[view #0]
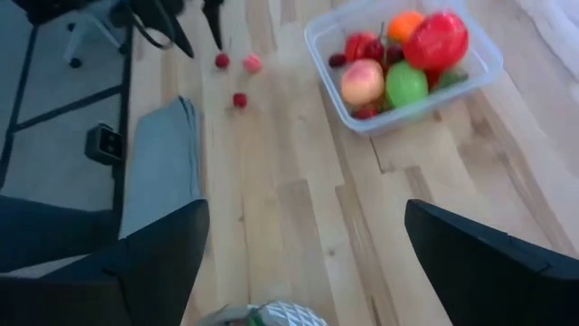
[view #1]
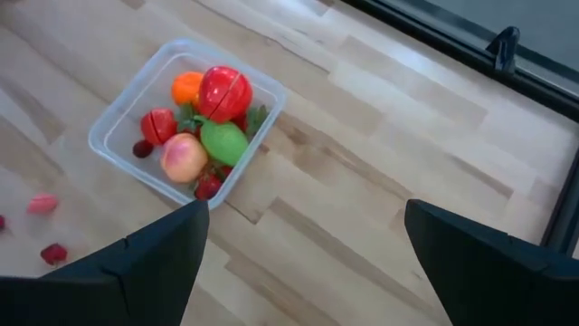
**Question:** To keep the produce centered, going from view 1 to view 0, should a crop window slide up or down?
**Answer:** up

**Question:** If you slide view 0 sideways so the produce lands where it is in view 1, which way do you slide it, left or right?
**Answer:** left

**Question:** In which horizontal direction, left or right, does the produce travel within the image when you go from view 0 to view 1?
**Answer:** left

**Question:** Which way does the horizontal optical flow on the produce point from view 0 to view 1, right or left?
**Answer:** left

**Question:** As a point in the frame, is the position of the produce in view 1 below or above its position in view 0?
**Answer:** below

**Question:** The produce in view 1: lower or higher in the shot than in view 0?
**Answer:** lower

